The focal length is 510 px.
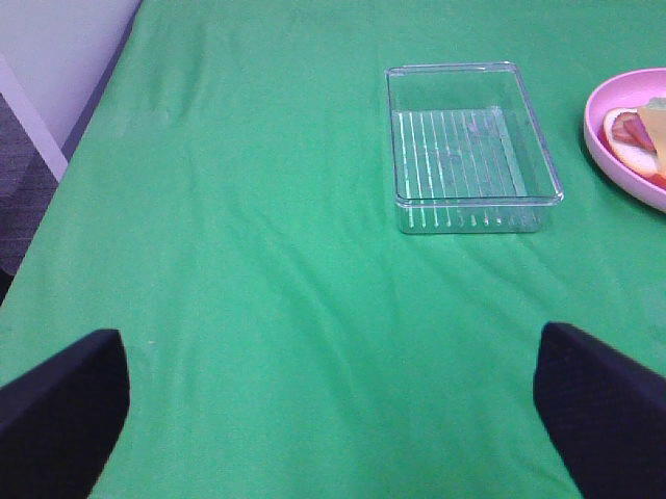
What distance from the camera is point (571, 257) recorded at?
0.43m

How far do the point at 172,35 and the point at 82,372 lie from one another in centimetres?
67.1

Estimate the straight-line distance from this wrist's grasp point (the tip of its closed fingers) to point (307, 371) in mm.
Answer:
266

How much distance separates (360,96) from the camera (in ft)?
1.92

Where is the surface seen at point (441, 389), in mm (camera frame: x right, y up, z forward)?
(78, -115, 363)

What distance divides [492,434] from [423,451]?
0.05 meters

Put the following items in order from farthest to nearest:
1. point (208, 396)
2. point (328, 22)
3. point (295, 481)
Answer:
1. point (328, 22)
2. point (208, 396)
3. point (295, 481)

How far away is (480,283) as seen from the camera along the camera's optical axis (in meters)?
0.42

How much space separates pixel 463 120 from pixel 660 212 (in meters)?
0.20

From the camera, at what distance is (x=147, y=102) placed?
59.4 centimetres

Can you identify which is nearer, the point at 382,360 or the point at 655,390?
the point at 655,390

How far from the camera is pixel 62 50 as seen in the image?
592 mm

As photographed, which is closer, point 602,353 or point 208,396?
point 602,353

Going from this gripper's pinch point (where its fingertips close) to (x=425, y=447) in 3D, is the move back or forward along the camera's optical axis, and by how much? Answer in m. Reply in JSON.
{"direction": "forward", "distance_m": 0.219}

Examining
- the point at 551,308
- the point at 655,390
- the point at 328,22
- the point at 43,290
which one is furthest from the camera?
the point at 328,22

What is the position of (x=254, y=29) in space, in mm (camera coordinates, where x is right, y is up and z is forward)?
(-102, 264, 690)

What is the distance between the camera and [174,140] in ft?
1.80

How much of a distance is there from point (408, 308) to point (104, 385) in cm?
31.8

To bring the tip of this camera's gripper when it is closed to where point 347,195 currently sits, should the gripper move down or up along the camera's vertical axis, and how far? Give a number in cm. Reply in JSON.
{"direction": "up", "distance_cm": 6.1}

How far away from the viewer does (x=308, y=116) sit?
56.6 cm

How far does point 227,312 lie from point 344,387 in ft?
0.37

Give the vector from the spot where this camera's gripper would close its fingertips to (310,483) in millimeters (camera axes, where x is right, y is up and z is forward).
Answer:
(-13, -132, 208)

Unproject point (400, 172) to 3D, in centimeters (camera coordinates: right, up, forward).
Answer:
(6.8, 5.4, 50.4)

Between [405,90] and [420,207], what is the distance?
175 millimetres

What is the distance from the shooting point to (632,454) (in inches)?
3.46

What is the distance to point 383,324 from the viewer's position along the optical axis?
0.40m
